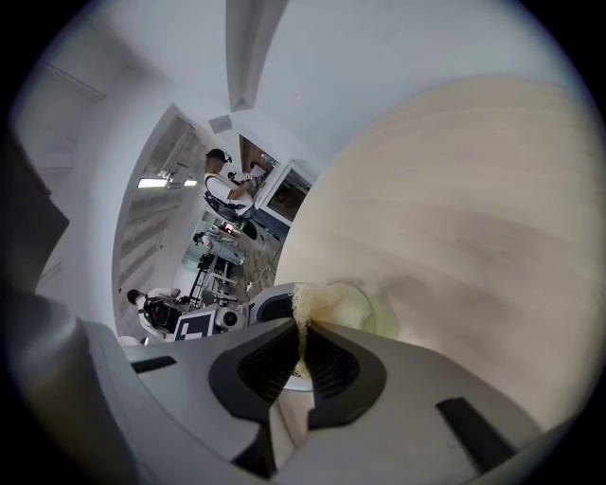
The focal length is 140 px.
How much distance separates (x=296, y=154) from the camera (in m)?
1.375

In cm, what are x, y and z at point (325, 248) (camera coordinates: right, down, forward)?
(4.6, 1.0, 31.8)

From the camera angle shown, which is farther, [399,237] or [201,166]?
[201,166]

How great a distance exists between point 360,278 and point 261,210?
5.039 ft

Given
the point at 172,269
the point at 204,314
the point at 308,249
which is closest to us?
the point at 204,314

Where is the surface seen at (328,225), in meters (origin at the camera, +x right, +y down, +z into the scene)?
(0.058, -0.045, 0.348)

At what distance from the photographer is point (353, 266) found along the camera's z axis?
0.787 feet

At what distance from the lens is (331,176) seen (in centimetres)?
44.7

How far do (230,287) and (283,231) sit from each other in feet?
9.907

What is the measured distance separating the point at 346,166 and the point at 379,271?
14.00 inches

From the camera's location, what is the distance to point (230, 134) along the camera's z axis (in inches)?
72.41

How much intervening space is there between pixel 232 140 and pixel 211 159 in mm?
1246

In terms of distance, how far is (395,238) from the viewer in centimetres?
20.2

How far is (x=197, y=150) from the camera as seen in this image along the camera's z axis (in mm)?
3439

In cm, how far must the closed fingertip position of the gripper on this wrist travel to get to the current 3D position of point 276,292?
9.0

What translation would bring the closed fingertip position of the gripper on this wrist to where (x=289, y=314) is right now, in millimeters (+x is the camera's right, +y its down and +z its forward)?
(-15, 45, 83)

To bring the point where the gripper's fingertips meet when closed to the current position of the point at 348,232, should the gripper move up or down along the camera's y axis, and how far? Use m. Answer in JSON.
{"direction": "up", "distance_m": 0.077}

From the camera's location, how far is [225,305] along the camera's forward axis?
120.35 inches

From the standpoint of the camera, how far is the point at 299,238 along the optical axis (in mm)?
424

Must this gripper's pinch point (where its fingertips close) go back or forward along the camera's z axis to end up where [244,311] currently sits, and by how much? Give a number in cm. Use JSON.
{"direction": "forward", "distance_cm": 6.7}

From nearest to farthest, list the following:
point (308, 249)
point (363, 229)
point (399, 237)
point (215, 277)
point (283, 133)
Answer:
1. point (399, 237)
2. point (363, 229)
3. point (308, 249)
4. point (283, 133)
5. point (215, 277)

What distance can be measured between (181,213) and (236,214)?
183.78 inches

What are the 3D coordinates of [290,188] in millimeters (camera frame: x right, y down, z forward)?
(-345, -1321, 3273)

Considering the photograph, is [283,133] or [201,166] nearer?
[283,133]

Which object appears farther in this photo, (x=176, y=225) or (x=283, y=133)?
(x=176, y=225)

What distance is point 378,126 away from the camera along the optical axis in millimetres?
368

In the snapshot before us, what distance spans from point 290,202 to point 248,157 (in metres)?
1.694
